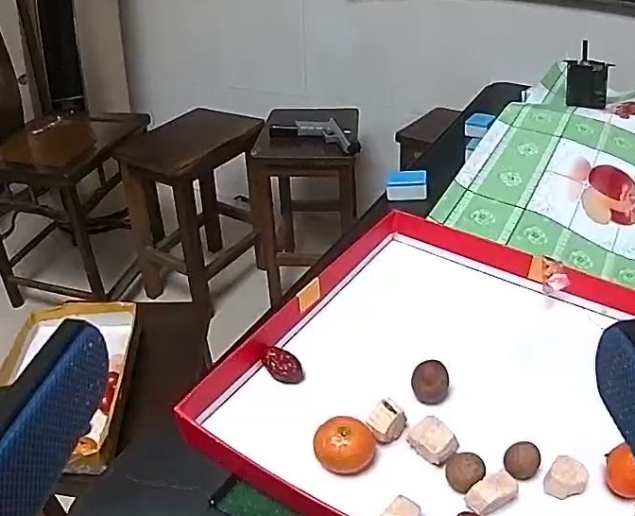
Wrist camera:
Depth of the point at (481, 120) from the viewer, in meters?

0.71 m

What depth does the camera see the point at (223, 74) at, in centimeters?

187 cm

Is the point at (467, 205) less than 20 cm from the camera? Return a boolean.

false

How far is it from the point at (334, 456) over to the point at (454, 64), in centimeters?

141 cm

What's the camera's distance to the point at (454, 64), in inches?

59 in

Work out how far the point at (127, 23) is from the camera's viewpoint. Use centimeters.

196 cm

